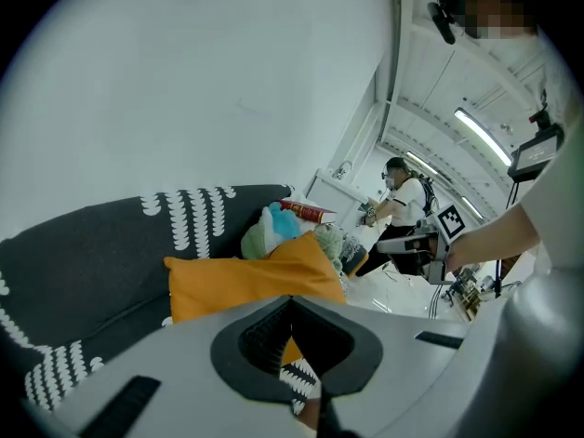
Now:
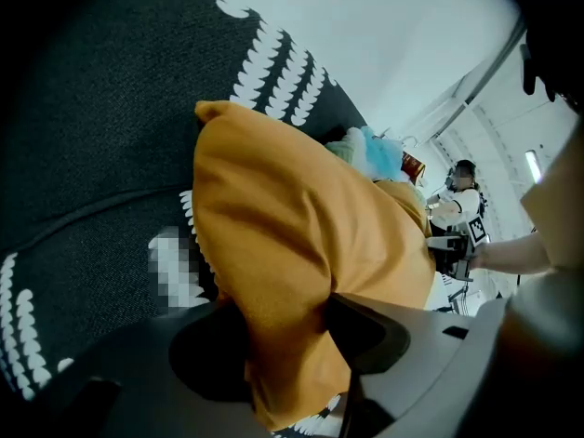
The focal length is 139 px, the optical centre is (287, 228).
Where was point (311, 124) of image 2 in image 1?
[230, 228]
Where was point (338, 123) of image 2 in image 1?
[252, 211]
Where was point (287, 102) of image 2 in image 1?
[206, 230]
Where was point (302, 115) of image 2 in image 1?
[220, 228]
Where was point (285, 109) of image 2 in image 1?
[207, 233]
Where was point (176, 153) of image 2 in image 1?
[162, 279]
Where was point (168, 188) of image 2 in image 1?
[163, 294]
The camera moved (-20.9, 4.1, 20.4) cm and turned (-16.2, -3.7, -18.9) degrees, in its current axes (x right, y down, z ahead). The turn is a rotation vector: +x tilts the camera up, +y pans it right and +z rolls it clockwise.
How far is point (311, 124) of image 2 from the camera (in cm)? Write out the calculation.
Same point in image 1: (230, 228)
Lens distortion: too large to triangulate
Estimated depth ≈ 28.9 cm
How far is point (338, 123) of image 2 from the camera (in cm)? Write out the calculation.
Same point in image 1: (252, 211)
Lens distortion: too large to triangulate
Estimated depth ≈ 34.8 cm
